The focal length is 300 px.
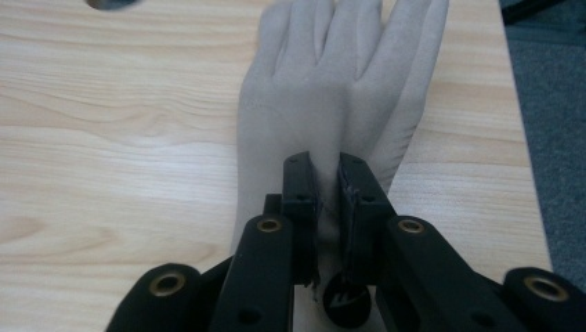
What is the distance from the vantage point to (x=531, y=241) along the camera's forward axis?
0.129 meters

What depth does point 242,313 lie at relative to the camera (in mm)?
49

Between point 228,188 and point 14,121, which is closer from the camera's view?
point 228,188

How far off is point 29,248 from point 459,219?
194 millimetres

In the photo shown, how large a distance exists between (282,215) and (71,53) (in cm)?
19.0

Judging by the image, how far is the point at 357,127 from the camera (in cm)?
13.1

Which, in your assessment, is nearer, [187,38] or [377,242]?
[377,242]

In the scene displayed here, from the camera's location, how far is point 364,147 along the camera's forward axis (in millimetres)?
133

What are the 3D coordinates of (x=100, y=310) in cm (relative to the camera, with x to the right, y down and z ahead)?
(-7.9, 6.0, 12.3)

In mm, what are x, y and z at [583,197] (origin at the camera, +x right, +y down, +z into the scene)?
(739, 80, 758)

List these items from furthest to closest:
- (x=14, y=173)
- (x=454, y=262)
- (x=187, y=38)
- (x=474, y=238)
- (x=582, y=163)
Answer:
(x=582, y=163) → (x=187, y=38) → (x=14, y=173) → (x=474, y=238) → (x=454, y=262)

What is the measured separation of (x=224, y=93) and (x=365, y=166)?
0.102 m

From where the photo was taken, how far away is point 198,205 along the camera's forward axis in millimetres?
140

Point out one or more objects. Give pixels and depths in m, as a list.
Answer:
- soft beige fabric glove (332, 104): 0.132 m

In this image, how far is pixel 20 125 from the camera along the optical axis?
16.3 centimetres

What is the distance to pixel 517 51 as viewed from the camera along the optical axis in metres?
0.957

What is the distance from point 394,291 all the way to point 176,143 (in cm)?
12.6

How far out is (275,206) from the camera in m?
0.087
